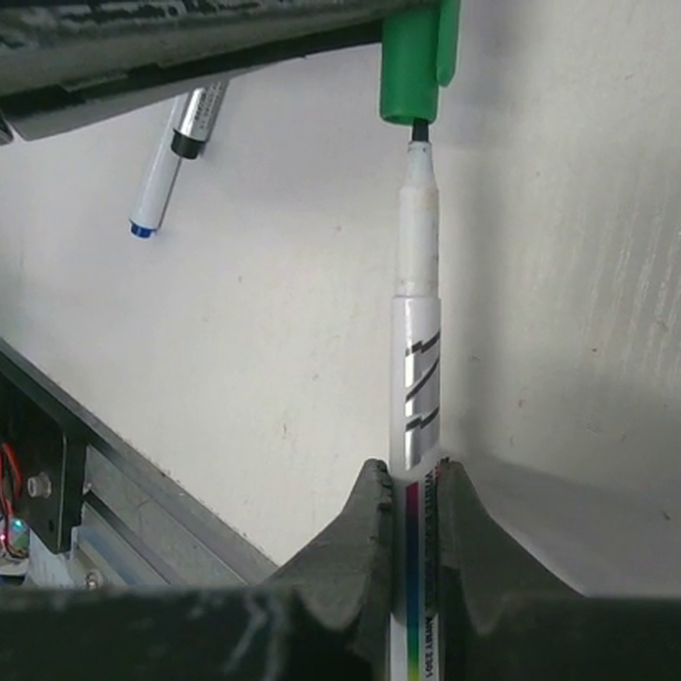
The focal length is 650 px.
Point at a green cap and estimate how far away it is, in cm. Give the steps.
Location: (421, 34)
Edges: (383, 60), (456, 63)
Span in pixels = sqrt((456 - 383)**2 + (63 - 60)**2) = 73 px
True span ~ 1.3 cm
Distance = focal length * true span / span in pixels = 650 * 1.3 / 73 = 11.6 cm
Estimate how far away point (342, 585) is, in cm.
8.0
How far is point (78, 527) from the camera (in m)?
0.310
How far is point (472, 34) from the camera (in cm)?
14.3
